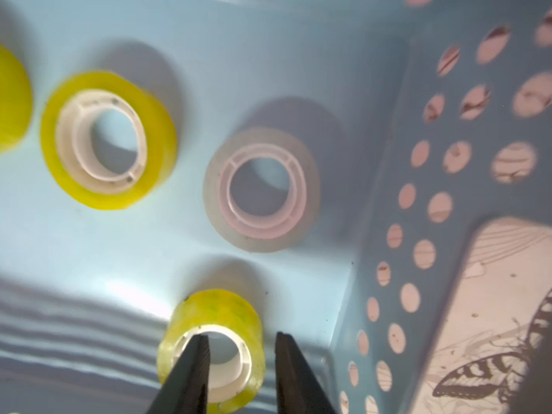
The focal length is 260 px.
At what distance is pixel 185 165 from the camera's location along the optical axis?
0.113m

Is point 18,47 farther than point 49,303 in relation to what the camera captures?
No

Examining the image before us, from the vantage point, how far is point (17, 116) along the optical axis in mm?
96

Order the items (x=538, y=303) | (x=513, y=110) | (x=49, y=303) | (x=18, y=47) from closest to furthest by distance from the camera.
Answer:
(x=513, y=110) → (x=18, y=47) → (x=49, y=303) → (x=538, y=303)

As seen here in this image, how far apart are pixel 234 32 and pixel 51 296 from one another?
0.479ft

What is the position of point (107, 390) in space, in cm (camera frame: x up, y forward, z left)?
(-9.4, 13.4, 9.3)

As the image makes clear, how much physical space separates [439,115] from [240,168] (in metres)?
0.074

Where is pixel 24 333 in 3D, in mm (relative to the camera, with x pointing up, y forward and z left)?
(-63, 123, 133)

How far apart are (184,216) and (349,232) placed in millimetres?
77

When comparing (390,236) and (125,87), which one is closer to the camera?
(125,87)

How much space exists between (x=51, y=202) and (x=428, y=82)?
167 millimetres

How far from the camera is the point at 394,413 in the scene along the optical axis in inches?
3.76

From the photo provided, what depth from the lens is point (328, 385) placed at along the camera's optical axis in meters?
0.140

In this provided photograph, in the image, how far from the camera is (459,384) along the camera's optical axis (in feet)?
0.508

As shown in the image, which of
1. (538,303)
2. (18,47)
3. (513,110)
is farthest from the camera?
(538,303)

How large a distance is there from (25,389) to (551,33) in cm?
23.5

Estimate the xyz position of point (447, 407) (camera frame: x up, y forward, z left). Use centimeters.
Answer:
(-10.1, 15.8, -9.1)

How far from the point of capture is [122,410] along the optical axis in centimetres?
12.9

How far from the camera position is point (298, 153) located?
10.2 cm

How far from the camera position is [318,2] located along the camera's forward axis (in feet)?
0.341

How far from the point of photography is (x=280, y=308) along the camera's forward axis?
13.3 centimetres

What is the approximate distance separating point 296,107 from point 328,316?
0.094m

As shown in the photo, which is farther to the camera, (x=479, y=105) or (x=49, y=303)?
(x=49, y=303)
